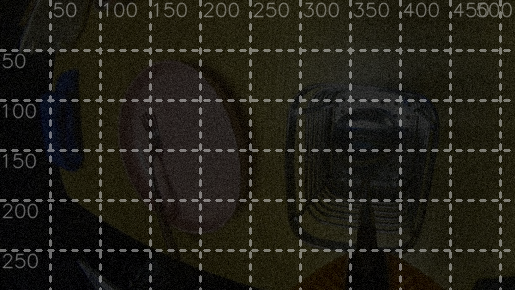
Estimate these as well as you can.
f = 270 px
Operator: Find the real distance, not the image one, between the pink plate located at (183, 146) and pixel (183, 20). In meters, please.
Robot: That's roughly 0.174 metres.
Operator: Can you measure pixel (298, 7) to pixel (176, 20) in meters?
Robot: Roughly 0.172 metres.
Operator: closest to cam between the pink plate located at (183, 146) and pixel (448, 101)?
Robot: Pixel (448, 101) is closer to the camera.
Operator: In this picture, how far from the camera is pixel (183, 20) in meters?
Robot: That's 0.297 metres.
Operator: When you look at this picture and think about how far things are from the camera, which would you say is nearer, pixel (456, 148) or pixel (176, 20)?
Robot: Pixel (456, 148).
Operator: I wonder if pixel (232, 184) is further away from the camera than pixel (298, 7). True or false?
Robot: True.
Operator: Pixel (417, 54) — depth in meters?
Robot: Roughly 0.176 metres from the viewpoint.
